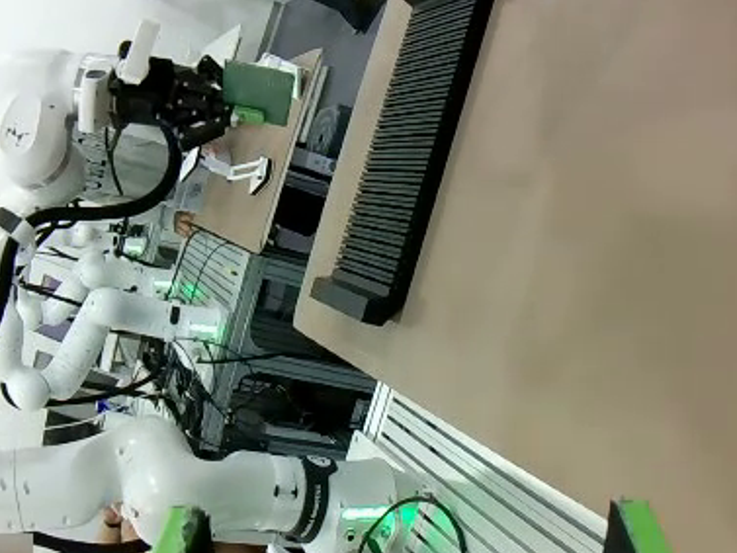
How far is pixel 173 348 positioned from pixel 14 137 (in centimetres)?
148.0

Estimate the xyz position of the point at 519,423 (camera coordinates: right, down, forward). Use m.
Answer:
(0.135, 0.131, 0.610)

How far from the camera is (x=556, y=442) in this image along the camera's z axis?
22.20 inches

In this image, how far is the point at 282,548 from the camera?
1.191 m

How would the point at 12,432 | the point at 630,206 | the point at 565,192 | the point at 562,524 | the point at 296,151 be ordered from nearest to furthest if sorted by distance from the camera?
1. the point at 630,206
2. the point at 565,192
3. the point at 562,524
4. the point at 296,151
5. the point at 12,432

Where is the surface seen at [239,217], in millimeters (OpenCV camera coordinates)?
(-402, -185, 2165)

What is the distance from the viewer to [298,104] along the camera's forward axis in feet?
6.296

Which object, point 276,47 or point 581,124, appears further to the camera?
point 276,47

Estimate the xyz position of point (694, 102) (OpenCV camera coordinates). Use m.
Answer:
(0.261, -0.143, 0.512)

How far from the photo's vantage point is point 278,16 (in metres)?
5.249

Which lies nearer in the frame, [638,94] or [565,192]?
[638,94]

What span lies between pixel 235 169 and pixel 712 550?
6.530 ft

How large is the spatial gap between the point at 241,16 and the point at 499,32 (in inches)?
192.64

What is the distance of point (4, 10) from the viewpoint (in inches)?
173.48

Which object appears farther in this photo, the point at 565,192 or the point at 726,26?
the point at 565,192

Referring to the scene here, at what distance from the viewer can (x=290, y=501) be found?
0.929 m

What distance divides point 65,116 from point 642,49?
642 millimetres

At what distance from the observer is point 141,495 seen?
2.672 ft

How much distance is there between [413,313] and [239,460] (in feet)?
1.068

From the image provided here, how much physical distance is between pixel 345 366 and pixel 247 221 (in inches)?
22.77

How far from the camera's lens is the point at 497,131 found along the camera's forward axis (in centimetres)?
75.3

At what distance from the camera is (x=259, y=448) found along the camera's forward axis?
2.239m

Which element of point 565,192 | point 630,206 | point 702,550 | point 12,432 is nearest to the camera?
point 702,550
